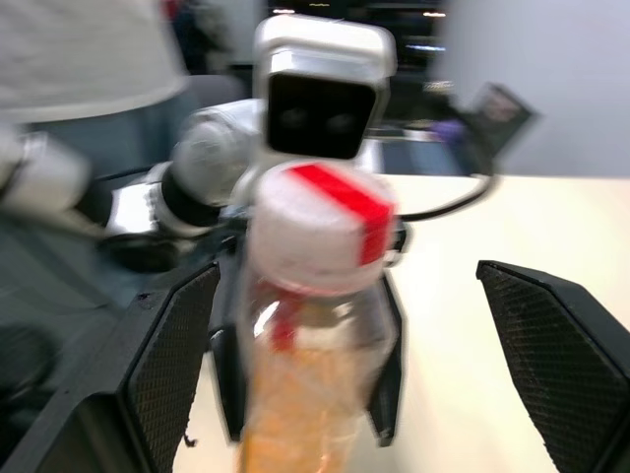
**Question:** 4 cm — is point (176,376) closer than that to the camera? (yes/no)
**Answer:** no

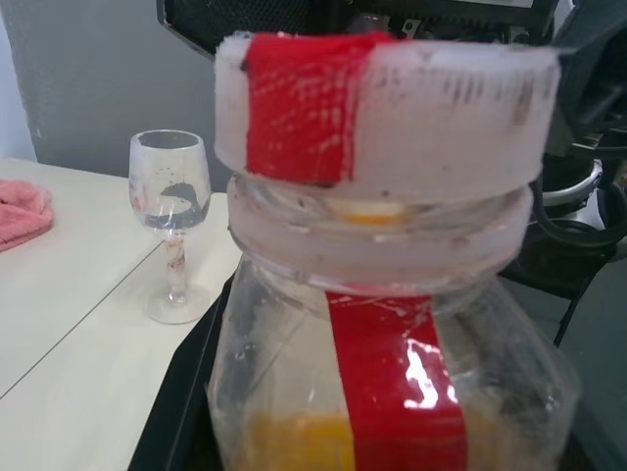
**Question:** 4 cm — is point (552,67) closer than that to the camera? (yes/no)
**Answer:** no

